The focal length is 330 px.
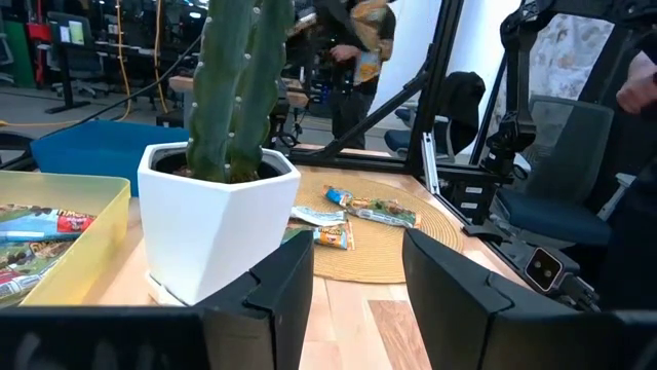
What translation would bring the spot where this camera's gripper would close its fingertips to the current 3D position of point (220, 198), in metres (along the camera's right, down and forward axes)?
(-0.095, -0.010, 0.146)

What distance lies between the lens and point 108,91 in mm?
3858

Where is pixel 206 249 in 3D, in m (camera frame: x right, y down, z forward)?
(-0.103, 0.051, 0.274)

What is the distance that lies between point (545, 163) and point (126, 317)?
2.484 metres

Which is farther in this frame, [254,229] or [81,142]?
[81,142]

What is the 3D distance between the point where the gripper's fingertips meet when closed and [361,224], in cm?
44.5

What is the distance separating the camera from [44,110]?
3.431 meters

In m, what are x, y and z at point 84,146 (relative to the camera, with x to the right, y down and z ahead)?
(-0.436, -0.073, 0.582)

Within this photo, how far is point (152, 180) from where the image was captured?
0.867 ft

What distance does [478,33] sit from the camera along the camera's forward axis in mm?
3159

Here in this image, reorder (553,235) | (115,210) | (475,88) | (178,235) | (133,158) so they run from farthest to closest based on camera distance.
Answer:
(475,88) > (553,235) > (133,158) > (115,210) > (178,235)

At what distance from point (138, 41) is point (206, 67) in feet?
13.555

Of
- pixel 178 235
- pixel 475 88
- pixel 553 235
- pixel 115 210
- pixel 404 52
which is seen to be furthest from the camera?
pixel 404 52

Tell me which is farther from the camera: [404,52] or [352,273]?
[404,52]

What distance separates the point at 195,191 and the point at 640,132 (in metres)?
2.383

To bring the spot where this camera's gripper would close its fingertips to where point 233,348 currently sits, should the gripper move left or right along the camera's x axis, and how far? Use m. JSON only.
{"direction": "left", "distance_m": 0.023}

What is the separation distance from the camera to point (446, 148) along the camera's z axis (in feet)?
8.851

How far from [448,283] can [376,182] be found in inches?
26.38

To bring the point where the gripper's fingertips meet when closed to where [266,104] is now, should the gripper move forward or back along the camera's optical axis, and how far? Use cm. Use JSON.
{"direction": "forward", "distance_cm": 17.2}

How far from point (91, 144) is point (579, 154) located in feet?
7.882

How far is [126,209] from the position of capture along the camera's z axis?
417mm

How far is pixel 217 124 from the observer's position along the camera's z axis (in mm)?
272

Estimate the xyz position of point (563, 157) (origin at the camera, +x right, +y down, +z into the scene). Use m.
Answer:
(1.446, -0.186, 2.050)

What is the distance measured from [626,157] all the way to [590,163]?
16.3 centimetres

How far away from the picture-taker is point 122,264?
0.377m

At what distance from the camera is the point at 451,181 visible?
0.823 m

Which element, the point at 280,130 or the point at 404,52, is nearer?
the point at 280,130
